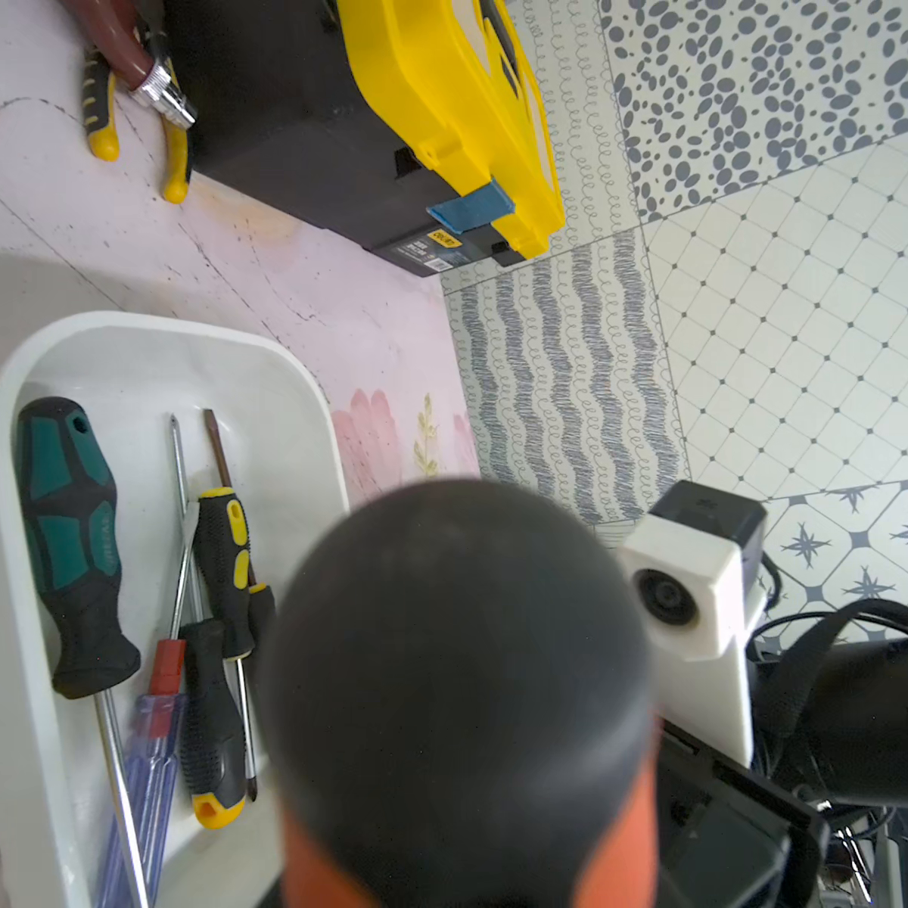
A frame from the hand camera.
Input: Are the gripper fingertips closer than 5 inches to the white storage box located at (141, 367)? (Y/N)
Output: N
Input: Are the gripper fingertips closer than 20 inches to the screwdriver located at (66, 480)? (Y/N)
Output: Y
